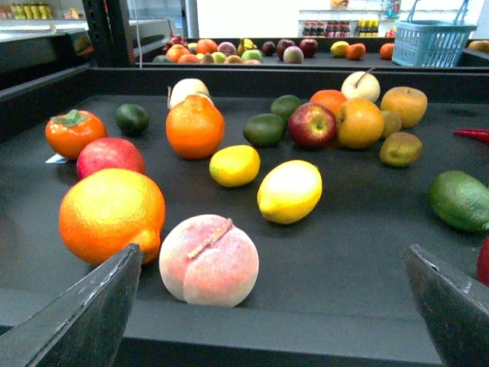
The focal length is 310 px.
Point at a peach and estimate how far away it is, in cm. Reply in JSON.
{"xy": [208, 260], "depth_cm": 23.3}
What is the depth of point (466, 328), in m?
0.074
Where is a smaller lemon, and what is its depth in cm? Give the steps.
Pixel: (234, 165)
Edge pixels: (209, 172), (260, 160)
Span in the image = √((260 - 209)² + (172 - 160)²) = 52 px
True span ≈ 7.7 cm
Distance from the camera = focal length × true span / span in the image = 310 × 7.7 / 52 = 45.9 cm
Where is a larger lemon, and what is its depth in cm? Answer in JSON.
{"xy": [289, 191], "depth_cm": 34.9}
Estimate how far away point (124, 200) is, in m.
0.272
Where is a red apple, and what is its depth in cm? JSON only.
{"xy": [312, 125], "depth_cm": 53.0}
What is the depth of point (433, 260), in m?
0.086
